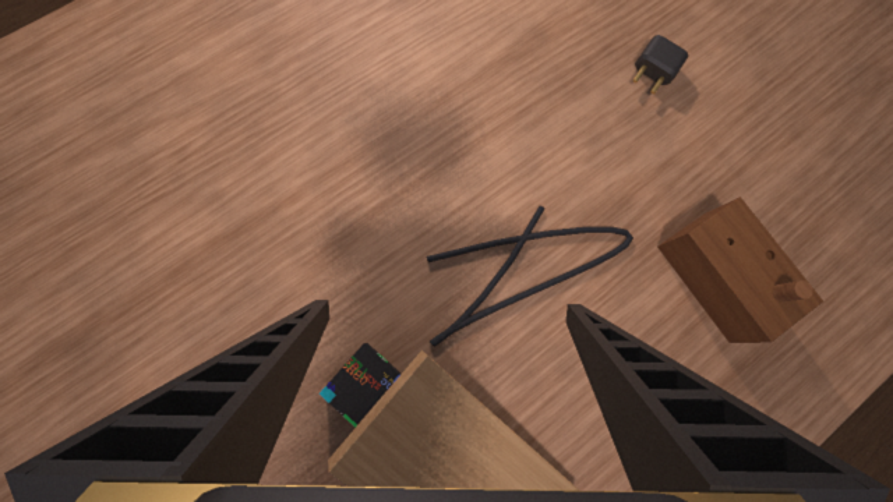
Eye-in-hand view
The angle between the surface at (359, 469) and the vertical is 75°.
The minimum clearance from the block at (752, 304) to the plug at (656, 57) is 11.6 centimetres.
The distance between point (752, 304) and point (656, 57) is 22.7 centimetres.
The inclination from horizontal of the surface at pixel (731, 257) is 0°.
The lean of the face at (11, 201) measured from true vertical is 90°.
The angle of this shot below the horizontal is 77°.
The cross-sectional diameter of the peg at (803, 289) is 1.3 centimetres.
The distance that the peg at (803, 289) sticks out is 2.1 centimetres.
